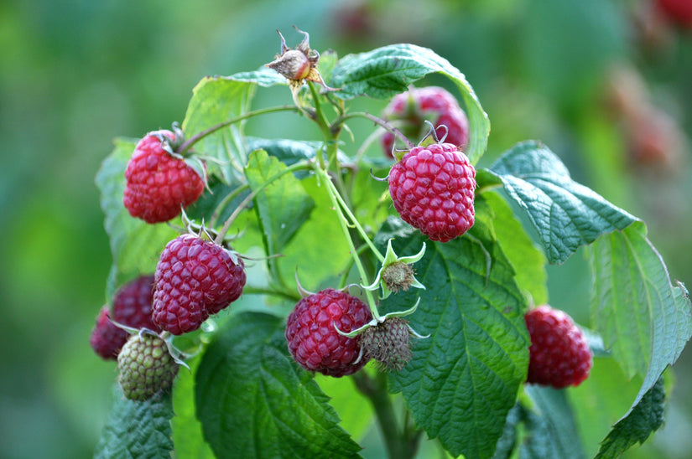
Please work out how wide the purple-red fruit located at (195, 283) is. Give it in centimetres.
approximately 1.8 cm
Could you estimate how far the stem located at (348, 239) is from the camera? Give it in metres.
approximately 0.254 m
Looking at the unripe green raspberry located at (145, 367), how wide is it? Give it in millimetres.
approximately 14 mm
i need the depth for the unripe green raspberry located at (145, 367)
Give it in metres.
approximately 0.264 m
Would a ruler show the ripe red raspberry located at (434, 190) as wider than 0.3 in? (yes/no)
yes
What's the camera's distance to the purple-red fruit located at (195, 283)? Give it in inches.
approximately 10.0 in
